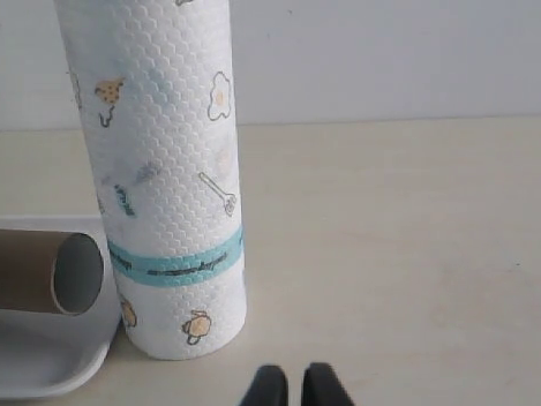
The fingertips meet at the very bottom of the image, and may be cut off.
How far does the paper towel roll at <148, 60> sit to either side of the jaws? I need it in centimeters.
6.7 left
What is the forward (approach-axis) distance from the jaw tips to the paper towel roll at <148, 60>? I need it in centimeters.
17.7
In the gripper's frame of reference, is the paper towel roll at <148, 60> up or down from the jaws' axis, and how much? I need it in centimeters.
6.3 up
